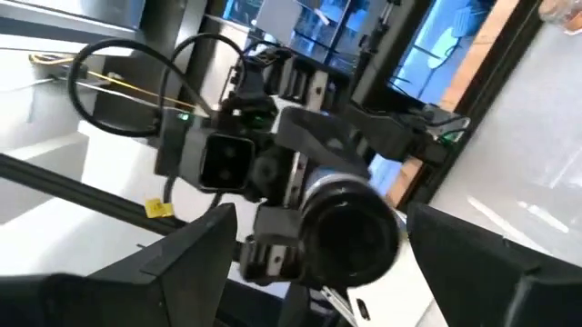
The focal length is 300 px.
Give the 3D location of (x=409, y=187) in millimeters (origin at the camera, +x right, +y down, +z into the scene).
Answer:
(256, 51, 661)

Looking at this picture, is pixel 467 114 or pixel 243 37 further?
pixel 243 37

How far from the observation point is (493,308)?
66mm

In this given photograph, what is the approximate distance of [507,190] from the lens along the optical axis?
1.421ft

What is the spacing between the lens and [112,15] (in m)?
2.519

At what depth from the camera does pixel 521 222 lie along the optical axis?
0.391 meters

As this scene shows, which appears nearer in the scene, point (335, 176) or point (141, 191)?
point (335, 176)

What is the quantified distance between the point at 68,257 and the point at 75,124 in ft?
4.401

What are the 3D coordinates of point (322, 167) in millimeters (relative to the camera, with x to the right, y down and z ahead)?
(18, 2, 198)

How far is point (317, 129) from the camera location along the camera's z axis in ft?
0.720

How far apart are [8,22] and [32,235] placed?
2.188m

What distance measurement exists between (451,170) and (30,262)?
11.208 feet

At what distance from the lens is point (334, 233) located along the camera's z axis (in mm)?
127

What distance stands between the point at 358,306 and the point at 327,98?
1.530 feet

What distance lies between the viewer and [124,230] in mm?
2978

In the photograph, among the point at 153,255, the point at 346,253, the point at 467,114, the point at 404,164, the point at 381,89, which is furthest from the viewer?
the point at 381,89

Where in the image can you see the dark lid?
[350, 226]

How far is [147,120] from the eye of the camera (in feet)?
10.600
